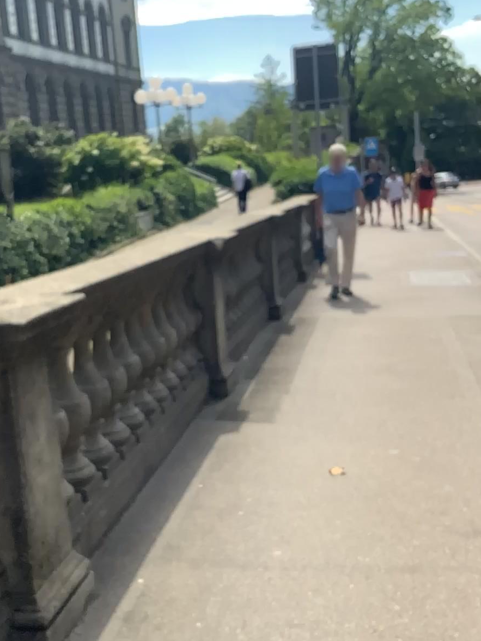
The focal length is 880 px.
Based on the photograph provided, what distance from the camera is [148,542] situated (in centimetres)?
341

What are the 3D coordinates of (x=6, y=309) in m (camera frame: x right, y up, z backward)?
(-0.67, 0.03, -2.47)

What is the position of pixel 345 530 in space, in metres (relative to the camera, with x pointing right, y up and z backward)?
(0.42, -0.84, -3.56)

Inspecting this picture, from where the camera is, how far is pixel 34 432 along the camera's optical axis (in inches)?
104

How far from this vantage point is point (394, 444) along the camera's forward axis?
4.62 m

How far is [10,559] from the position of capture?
8.69 feet

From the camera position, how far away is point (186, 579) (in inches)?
123

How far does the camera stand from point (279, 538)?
3.49 meters

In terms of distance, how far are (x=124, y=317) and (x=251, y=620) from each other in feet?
5.50

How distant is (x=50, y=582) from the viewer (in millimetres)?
2790

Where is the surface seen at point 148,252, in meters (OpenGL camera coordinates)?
(-0.43, 0.32, -4.08)

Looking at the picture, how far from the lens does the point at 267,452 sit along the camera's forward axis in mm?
4527

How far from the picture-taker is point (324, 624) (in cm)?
283
